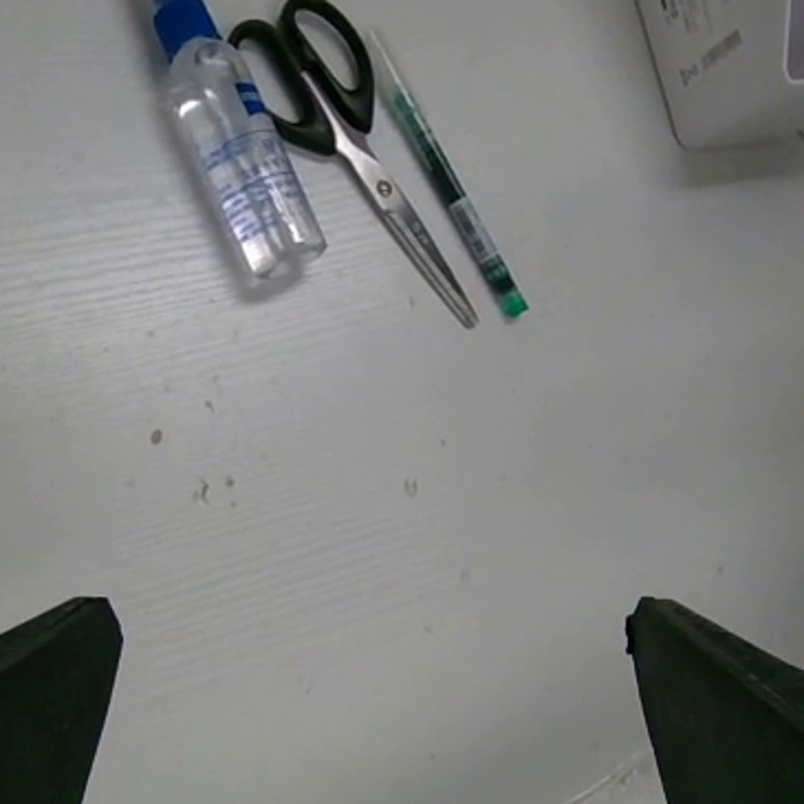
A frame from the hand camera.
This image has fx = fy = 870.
[request] To slide the bottle at (221, 122) toward the centre of the photo, which side of it should you push on, left or right?
[reply] left
[request] If I flick the bottle at (221, 122) sideways toward whichever left-or-right border of the image is farthest, does it go left or right?
[reply] right
